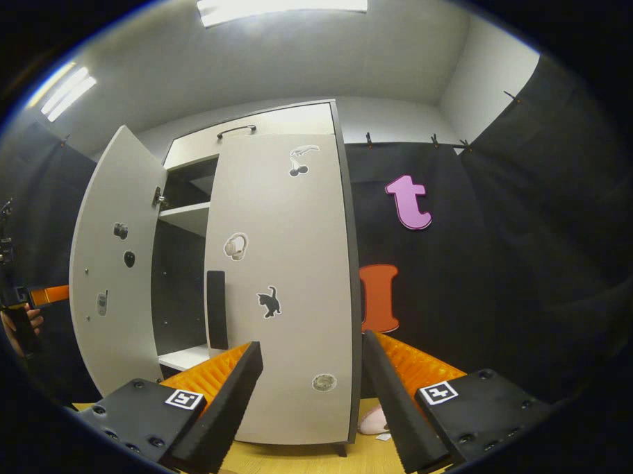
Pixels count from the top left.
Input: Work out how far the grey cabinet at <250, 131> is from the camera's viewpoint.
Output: That's 53.9 cm.
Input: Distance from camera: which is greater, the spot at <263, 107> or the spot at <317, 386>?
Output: That would be the spot at <263, 107>.
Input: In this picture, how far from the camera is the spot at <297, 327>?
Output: The spot at <297, 327> sits about 36.0 cm away.
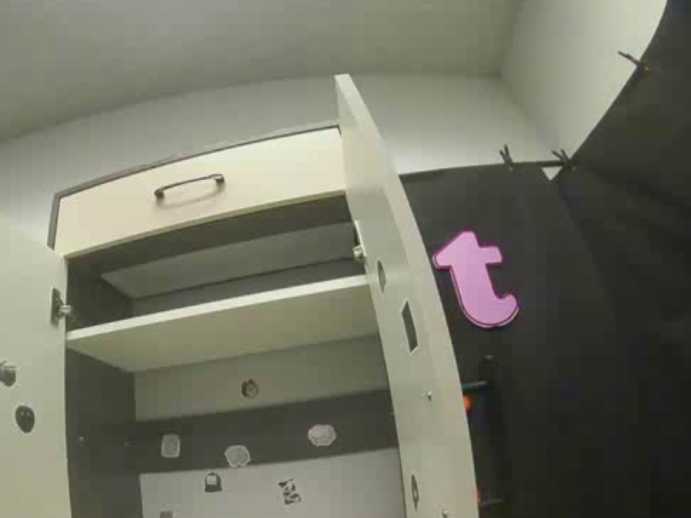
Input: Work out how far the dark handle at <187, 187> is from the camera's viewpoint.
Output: That's 73.3 cm.
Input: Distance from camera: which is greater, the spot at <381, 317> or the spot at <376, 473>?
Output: That would be the spot at <376, 473>.
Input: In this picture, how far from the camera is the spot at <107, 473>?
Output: The spot at <107, 473> sits about 65.4 cm away.
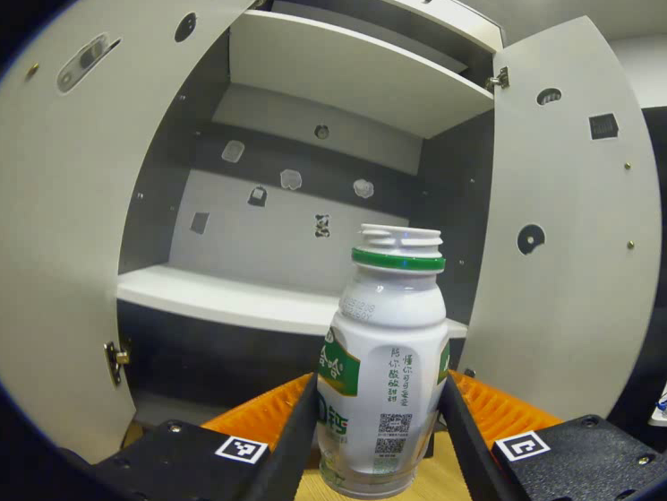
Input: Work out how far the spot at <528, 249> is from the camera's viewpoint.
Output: That's 29.5 cm.
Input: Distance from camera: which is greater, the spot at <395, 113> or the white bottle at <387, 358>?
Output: That would be the spot at <395, 113>.
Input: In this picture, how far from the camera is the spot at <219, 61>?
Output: The spot at <219, 61> sits about 35.5 cm away.
